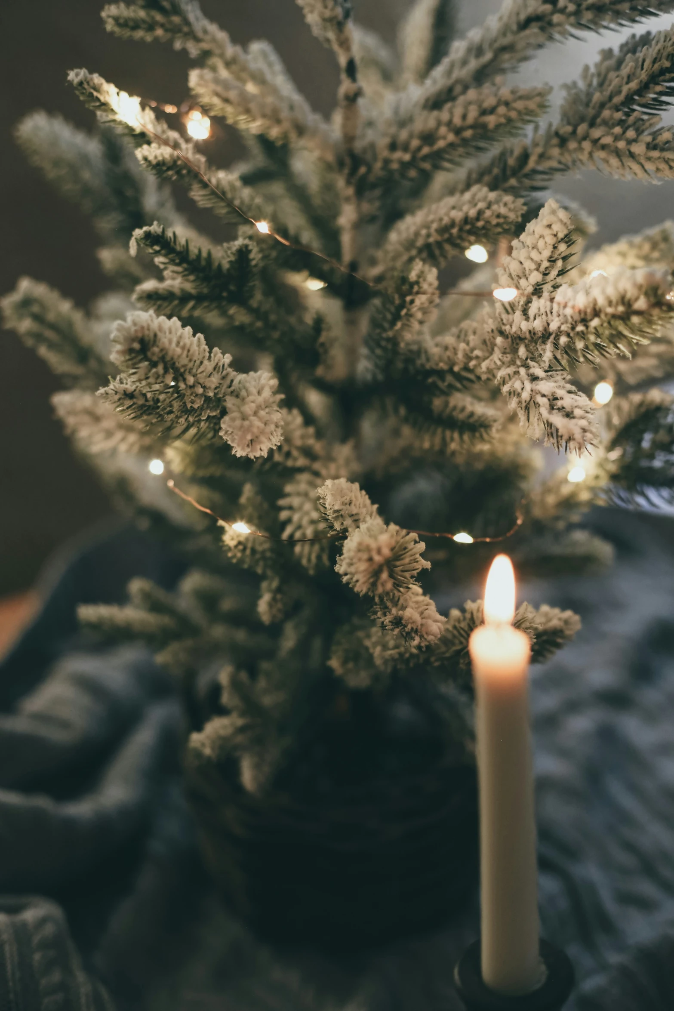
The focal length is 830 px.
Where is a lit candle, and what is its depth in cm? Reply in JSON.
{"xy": [505, 792], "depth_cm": 34.8}
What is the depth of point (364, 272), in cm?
47.2
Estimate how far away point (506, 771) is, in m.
0.344
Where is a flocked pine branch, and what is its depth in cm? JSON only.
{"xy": [190, 385], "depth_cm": 33.3}
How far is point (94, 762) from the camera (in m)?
0.718
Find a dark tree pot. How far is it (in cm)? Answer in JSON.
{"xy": [340, 853], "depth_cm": 49.2}
